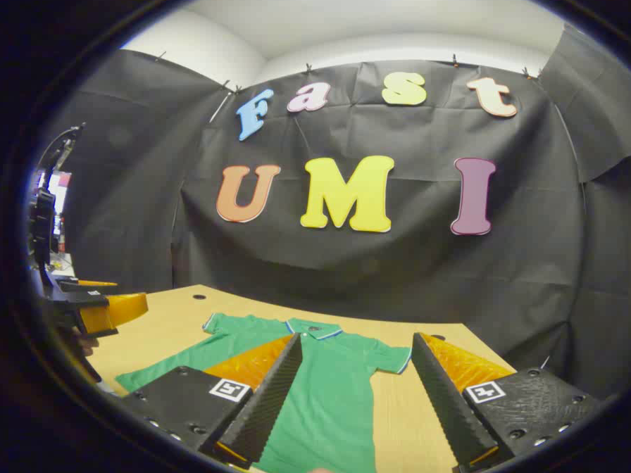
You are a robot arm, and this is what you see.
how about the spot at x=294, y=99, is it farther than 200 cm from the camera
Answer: no
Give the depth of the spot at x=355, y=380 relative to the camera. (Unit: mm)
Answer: approximately 369 mm
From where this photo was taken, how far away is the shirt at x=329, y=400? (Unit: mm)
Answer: approximately 303 mm
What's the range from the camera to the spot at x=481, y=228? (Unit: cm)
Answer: approximately 59.1 cm
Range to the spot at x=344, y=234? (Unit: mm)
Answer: approximately 814 mm
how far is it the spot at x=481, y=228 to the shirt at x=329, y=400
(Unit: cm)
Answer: approximately 71.1 cm
